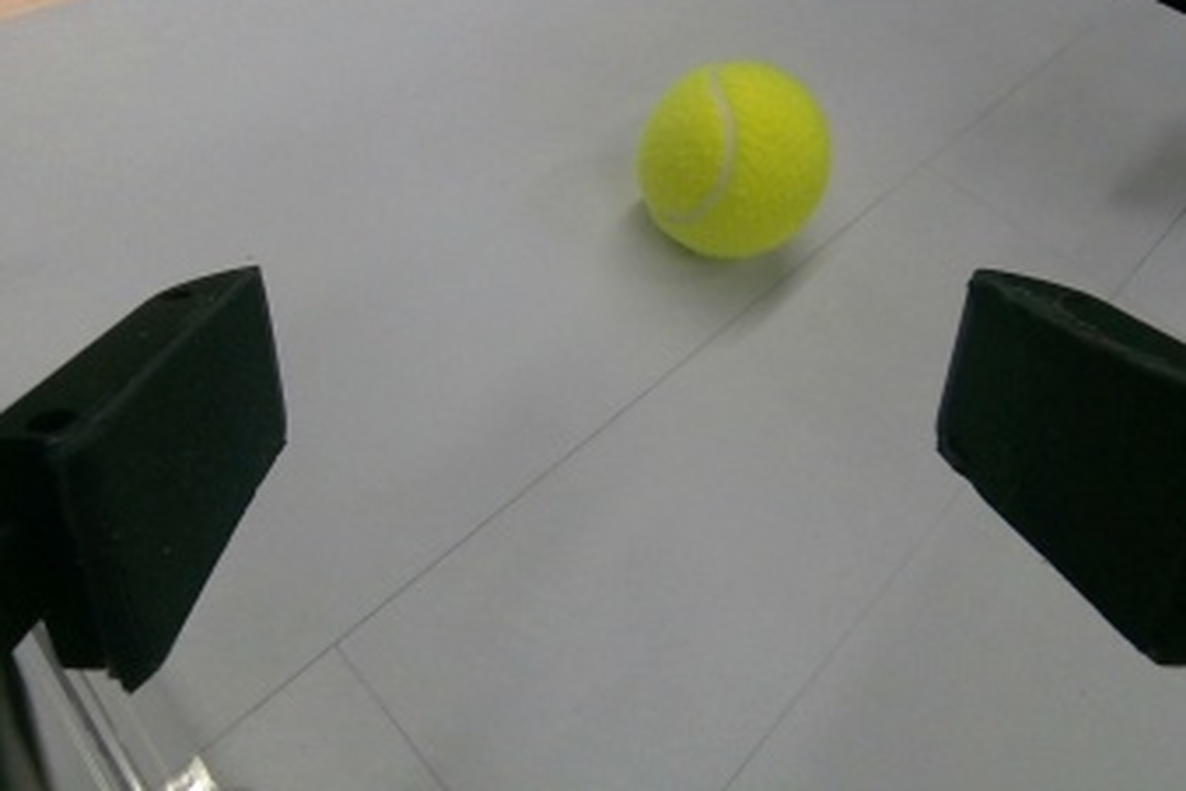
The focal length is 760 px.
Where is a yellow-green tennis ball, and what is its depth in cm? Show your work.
Pixel: (736, 141)
Edges: (734, 64), (734, 257)
Size in pixels = 257 − 64 = 193 px
Physical size ≈ 6.2 cm
Depth = focal length × physical size ÷ size in pixels = 760 × 6.2 ÷ 193 = 24.4 cm
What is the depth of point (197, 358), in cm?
7.8
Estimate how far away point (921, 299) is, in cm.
29.0
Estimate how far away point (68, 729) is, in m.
0.17
